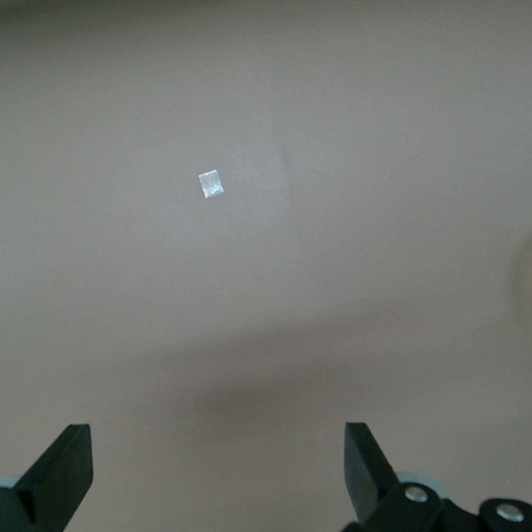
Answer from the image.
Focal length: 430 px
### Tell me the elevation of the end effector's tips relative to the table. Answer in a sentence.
The tool tip's height over the table is 0.373 m.

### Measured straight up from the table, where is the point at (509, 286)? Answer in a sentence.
The point at (509, 286) is 0.000 m above the table.

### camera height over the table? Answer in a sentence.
The camera is 0.534 m above the table.

